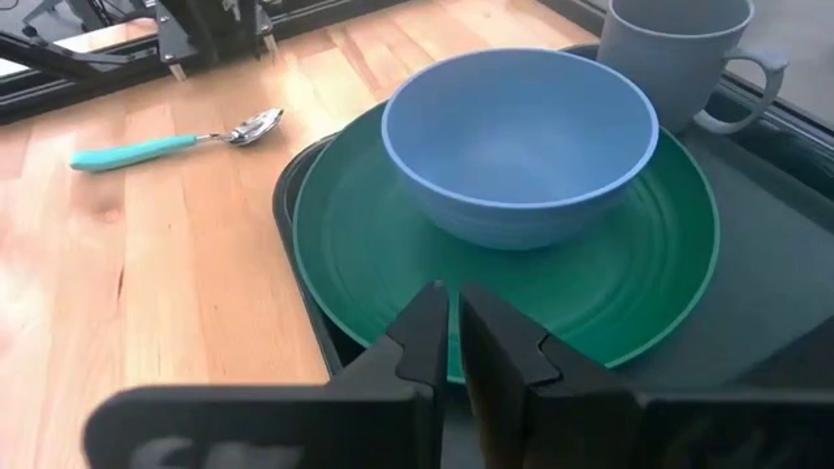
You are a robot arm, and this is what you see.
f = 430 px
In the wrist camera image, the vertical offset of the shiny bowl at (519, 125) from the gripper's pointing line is 2.2 cm up.
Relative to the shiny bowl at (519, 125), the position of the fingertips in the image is lower.
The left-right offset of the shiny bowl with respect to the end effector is 6.0 cm right.
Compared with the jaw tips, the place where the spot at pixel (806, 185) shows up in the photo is higher.
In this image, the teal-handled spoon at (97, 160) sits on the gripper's left.
